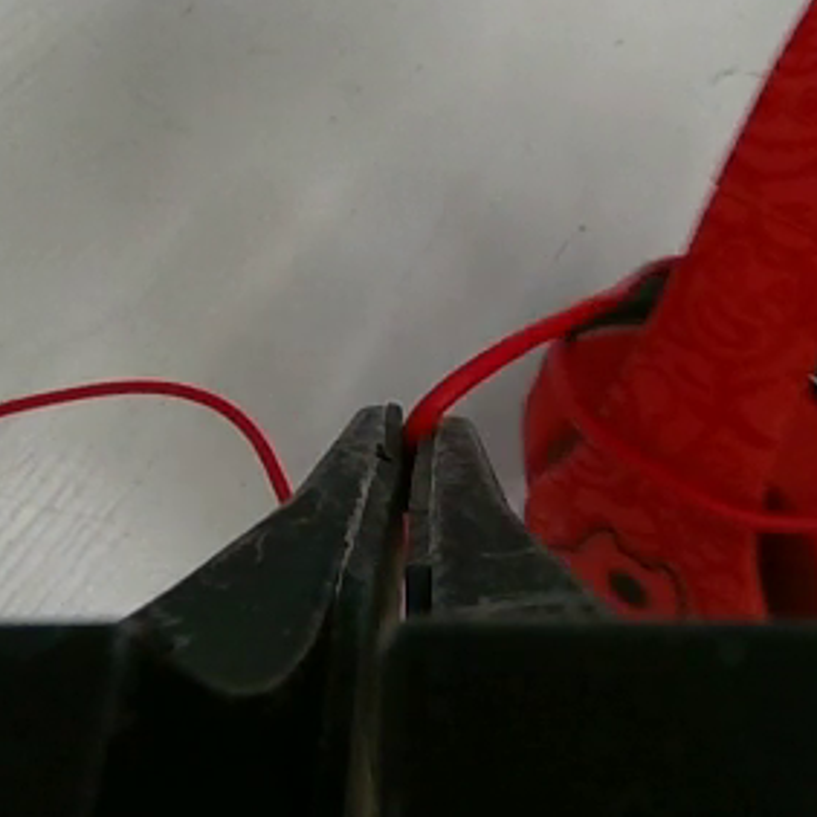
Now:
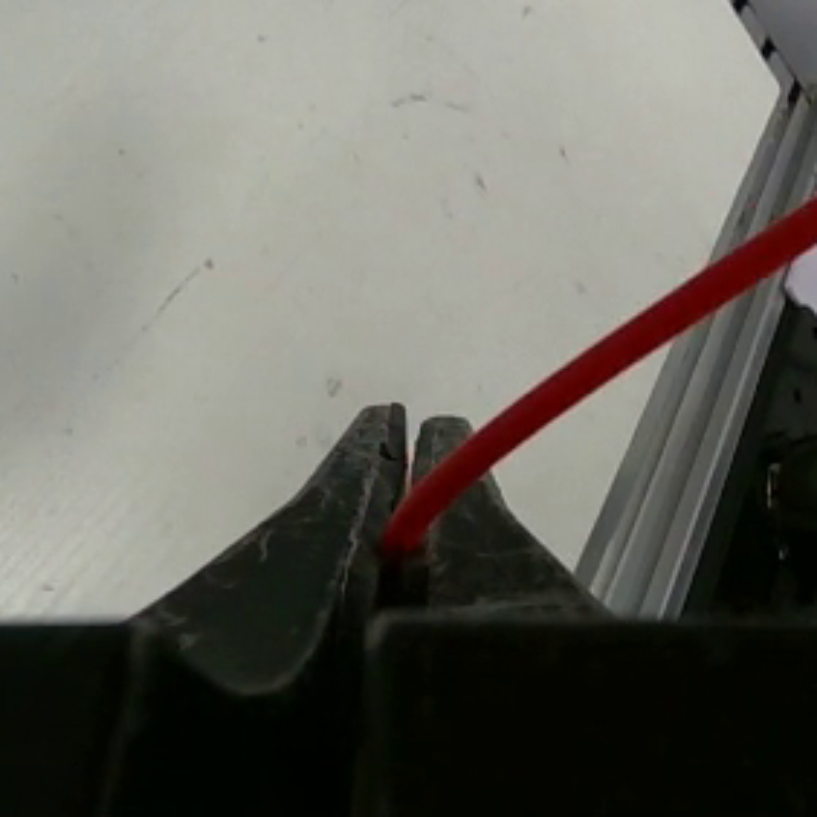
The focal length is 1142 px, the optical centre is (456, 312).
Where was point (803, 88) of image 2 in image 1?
out of view
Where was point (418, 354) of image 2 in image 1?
hidden
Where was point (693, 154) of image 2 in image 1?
out of view
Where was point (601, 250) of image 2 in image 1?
out of view
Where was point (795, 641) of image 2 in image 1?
on the gripper
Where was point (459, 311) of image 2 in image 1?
hidden
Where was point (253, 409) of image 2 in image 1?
hidden
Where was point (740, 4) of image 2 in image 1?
out of view
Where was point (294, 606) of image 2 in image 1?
on the gripper
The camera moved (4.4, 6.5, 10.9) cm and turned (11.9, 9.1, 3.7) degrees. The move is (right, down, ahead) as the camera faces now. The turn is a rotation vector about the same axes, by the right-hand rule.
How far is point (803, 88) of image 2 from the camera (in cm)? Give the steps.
Same point in image 1: out of view, so can't triangulate
Depth by eye ~ 64.0 cm
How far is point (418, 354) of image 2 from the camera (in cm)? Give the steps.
Same point in image 1: hidden, so can't triangulate
Depth by eye ~ 33.9 cm
